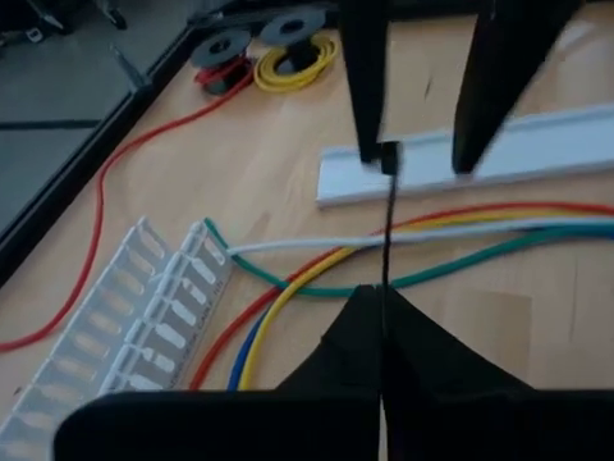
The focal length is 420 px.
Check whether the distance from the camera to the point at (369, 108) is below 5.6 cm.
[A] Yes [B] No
[B]

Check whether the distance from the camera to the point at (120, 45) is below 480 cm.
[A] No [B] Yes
[B]

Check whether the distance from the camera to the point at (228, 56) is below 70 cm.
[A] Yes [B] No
[A]

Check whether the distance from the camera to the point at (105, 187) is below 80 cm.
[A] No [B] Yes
[B]

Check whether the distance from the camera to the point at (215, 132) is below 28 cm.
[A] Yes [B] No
[B]

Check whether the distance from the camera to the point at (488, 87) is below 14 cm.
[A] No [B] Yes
[B]

